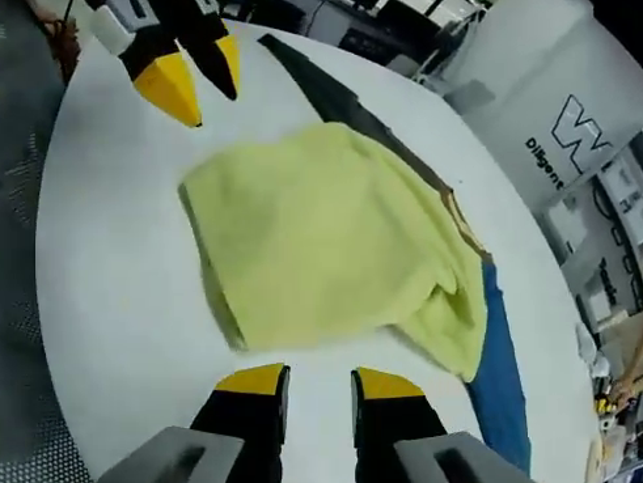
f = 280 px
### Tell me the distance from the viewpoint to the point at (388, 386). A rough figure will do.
Roughly 9 cm.

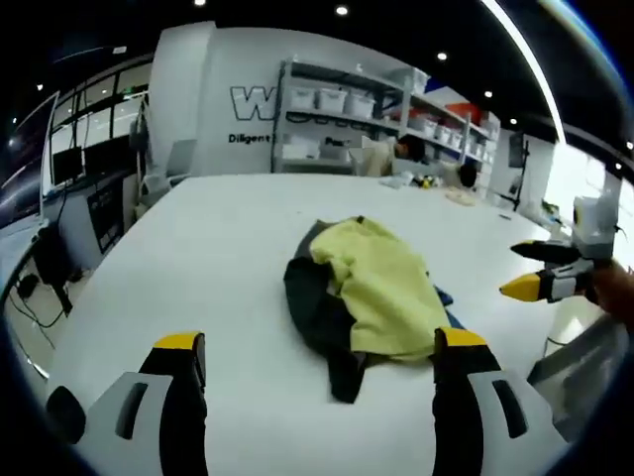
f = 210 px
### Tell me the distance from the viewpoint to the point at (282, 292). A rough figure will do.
Roughly 29 cm.

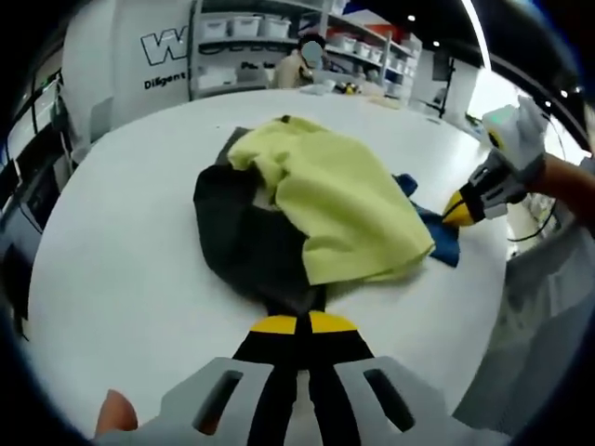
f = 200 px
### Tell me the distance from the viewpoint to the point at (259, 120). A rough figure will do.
Roughly 44 cm.

